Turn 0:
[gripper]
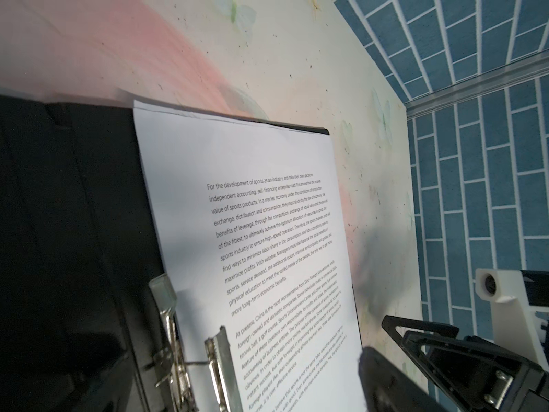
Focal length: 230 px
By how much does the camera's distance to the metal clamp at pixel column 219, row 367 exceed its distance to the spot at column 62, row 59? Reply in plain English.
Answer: From the camera, the metal clamp at pixel column 219, row 367 is more distant than the spot at column 62, row 59 by 3.9 cm.
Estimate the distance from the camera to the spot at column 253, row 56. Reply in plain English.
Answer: Looking through the camera, the spot at column 253, row 56 is about 18.3 cm away.
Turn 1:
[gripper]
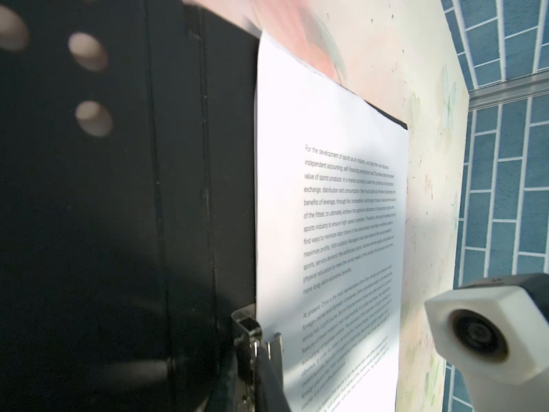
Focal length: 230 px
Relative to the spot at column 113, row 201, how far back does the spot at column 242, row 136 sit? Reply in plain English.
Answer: From the camera, the spot at column 242, row 136 is more distant than the spot at column 113, row 201 by 3.4 cm.
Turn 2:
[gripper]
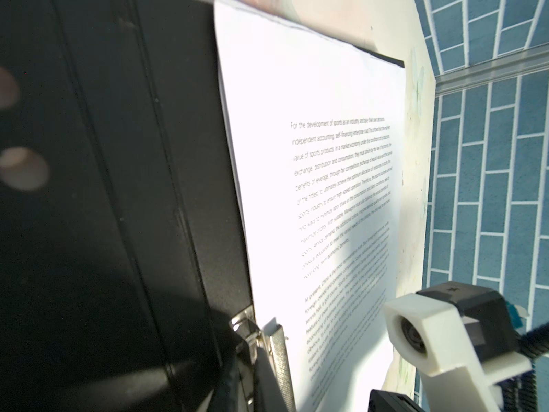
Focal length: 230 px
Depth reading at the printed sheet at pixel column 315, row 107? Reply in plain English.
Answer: Along the camera's viewing axis, the printed sheet at pixel column 315, row 107 is 13.8 cm out.
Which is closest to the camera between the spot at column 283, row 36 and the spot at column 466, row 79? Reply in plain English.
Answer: Comparing the spot at column 283, row 36 and the spot at column 466, row 79, the smaller distance from the camera belongs to the spot at column 283, row 36.
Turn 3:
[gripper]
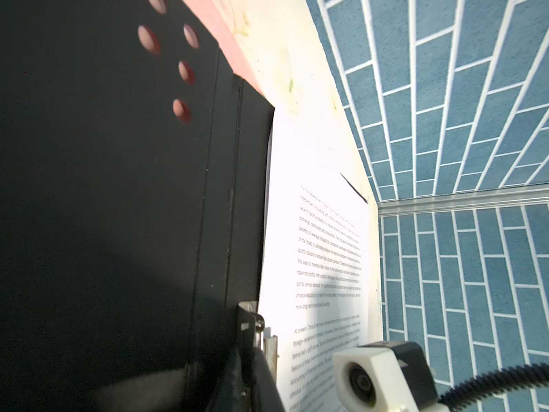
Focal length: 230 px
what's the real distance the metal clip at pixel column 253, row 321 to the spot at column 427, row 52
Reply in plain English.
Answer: Measured point to point, the metal clip at pixel column 253, row 321 and the spot at column 427, row 52 are 38.6 cm apart.
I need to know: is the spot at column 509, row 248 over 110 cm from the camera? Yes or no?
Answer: No
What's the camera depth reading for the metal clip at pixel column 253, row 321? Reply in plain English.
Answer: In camera coordinates, the metal clip at pixel column 253, row 321 has a depth of 9.3 cm.
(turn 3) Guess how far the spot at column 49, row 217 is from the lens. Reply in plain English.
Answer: The distance between the lens and the spot at column 49, row 217 is 4.8 cm.
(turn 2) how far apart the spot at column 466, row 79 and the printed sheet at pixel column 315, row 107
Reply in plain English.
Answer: Measured in 3D, the distance from the spot at column 466, row 79 to the printed sheet at pixel column 315, row 107 is 64.8 cm.
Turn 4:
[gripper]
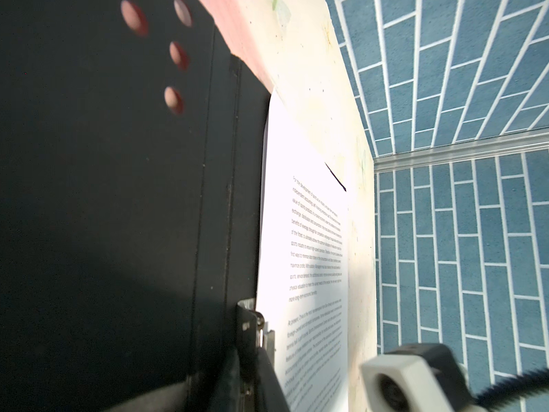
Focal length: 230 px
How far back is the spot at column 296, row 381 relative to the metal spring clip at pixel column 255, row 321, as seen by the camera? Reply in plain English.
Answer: The depth offset of the spot at column 296, row 381 relative to the metal spring clip at pixel column 255, row 321 is 6.5 cm.
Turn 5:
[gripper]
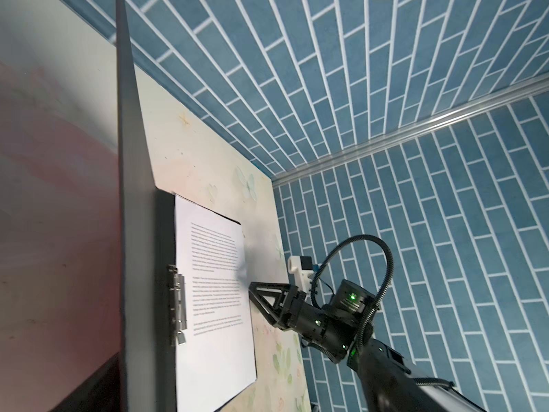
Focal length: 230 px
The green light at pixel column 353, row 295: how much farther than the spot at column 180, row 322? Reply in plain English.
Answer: From the camera, the green light at pixel column 353, row 295 is more distant than the spot at column 180, row 322 by 10.8 cm.
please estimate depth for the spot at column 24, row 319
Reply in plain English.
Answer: The spot at column 24, row 319 has a depth from the camera of 15.1 cm.
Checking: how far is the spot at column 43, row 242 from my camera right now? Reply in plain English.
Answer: Seen from the camera, the spot at column 43, row 242 lies at a depth of 17.6 cm.
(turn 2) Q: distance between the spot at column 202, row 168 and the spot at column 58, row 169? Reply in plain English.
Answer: The actual distance between the spot at column 202, row 168 and the spot at column 58, row 169 is close to 4.0 cm.
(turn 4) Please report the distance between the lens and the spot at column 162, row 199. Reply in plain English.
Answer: The camera is separated from the spot at column 162, row 199 by 6.8 cm.
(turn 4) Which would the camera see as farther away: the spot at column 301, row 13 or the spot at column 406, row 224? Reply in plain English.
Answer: Checking the spot at column 301, row 13 against the spot at column 406, row 224, the farther from the camera turns out to be the spot at column 406, row 224.
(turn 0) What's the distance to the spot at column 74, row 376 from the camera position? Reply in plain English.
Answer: The camera's distance to the spot at column 74, row 376 comes out to 7.1 cm.
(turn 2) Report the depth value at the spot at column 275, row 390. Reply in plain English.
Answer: The estimated depth of the spot at column 275, row 390 from the camera is 6.4 cm.
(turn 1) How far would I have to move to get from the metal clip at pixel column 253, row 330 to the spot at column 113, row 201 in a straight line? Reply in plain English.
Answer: The straight-line distance between the metal clip at pixel column 253, row 330 and the spot at column 113, row 201 is 6.2 cm.
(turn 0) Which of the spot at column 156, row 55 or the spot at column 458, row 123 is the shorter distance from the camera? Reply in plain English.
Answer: Weighing the spot at column 156, row 55 against the spot at column 458, row 123 for camera distance, the nearer is the spot at column 156, row 55.
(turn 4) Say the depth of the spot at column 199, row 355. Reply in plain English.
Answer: Along the camera's viewing axis, the spot at column 199, row 355 is 7.3 cm out.
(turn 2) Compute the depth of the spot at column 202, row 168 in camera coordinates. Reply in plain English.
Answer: The camera sees the spot at column 202, row 168 at a depth of 7.9 cm.
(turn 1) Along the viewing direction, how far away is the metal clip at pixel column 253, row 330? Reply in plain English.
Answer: The depth of the metal clip at pixel column 253, row 330 is 8.2 cm.
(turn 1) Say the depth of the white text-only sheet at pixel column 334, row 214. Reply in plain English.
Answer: The range from the camera to the white text-only sheet at pixel column 334, row 214 is 14.9 cm.
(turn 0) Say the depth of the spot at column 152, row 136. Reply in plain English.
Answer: The depth of the spot at column 152, row 136 is 10.7 cm.
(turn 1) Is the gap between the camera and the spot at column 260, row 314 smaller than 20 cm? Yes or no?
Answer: Yes
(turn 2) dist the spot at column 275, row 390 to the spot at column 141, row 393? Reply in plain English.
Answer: As the crow flies, the spot at column 275, row 390 to the spot at column 141, row 393 is 4.1 cm.
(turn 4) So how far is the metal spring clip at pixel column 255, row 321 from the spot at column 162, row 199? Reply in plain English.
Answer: The metal spring clip at pixel column 255, row 321 and the spot at column 162, row 199 are 5.5 cm apart.
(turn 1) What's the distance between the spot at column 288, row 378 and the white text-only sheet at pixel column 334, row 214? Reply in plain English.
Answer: Straight-line distance, the spot at column 288, row 378 to the white text-only sheet at pixel column 334, row 214: 9.0 cm.
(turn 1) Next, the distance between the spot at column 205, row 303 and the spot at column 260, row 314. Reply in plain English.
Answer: From the spot at column 205, row 303 to the spot at column 260, row 314 it is 3.1 cm.
